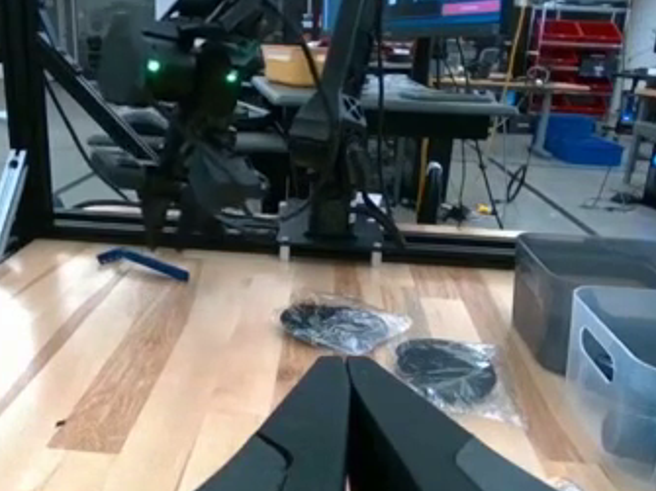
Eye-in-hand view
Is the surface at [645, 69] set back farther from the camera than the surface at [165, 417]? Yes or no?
yes
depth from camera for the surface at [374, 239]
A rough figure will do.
78 cm
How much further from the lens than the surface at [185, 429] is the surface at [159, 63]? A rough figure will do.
11 cm
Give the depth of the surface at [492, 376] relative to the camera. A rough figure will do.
51 cm
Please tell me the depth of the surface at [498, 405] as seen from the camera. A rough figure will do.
47 cm
